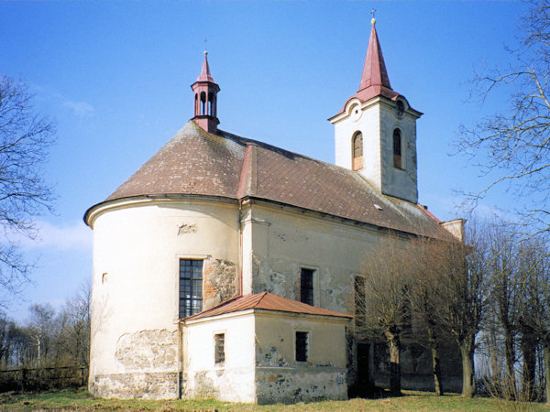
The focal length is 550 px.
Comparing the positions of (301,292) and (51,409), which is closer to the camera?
(51,409)

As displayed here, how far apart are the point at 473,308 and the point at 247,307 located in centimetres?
1007

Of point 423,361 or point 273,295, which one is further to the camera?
point 423,361

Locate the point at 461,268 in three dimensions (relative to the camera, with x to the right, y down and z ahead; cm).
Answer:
(764, 257, 2262)

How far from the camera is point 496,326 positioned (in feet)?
76.1

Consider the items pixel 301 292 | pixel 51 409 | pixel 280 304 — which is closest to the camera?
pixel 51 409

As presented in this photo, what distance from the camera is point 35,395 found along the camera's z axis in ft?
67.9

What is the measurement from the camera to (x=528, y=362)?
908 inches

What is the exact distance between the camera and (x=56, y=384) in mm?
23109

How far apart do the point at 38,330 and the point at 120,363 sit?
55300 millimetres

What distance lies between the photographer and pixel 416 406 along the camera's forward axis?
56.3ft

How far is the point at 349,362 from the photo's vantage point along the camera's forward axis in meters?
23.0

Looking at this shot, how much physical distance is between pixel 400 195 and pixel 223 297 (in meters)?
15.0

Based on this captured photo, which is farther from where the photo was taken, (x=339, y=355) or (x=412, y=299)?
(x=412, y=299)

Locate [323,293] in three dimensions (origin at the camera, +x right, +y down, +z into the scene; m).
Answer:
(1.99, 3.63, 22.91)

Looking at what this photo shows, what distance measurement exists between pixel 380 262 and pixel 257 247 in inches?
222

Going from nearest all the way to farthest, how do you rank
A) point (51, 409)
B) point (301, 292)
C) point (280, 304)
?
1. point (51, 409)
2. point (280, 304)
3. point (301, 292)

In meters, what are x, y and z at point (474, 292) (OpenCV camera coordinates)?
(8.05, 3.50, 22.33)

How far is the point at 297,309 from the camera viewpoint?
18609 mm

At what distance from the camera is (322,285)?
75.3 feet

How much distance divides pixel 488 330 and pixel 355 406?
8.88 metres

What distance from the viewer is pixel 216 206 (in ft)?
69.6

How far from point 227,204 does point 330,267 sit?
17.7 ft
